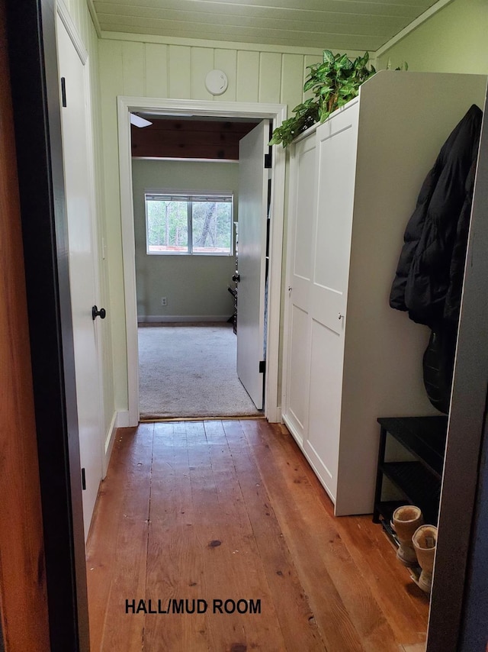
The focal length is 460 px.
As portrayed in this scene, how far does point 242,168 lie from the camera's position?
12.0 ft

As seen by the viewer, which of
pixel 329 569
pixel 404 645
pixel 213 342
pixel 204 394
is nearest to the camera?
pixel 404 645

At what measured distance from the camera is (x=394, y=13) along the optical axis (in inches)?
92.0

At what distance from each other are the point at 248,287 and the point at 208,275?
3.18 m

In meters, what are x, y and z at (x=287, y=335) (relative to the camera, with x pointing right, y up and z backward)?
(0.29, -0.06, -3.04)

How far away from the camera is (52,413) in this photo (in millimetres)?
871

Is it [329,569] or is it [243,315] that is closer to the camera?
[329,569]

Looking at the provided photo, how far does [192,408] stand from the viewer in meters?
3.38

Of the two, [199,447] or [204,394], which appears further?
[204,394]

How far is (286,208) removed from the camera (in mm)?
2957

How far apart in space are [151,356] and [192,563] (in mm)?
3140

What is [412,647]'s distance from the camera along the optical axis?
1468 millimetres

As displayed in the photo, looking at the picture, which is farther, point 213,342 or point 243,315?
point 213,342

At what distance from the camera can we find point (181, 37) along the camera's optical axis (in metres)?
2.64

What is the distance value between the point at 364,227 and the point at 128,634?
173 centimetres

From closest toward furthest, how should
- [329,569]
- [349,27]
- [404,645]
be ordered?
[404,645] < [329,569] < [349,27]

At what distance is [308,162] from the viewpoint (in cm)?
258

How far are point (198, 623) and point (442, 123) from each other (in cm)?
209

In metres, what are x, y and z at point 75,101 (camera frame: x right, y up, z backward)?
(-0.70, 0.93, -1.89)

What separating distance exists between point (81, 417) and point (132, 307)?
1.19 m

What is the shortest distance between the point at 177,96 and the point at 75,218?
133 cm

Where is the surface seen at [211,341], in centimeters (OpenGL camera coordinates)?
(-39, -19, -552)

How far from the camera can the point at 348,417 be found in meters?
2.05
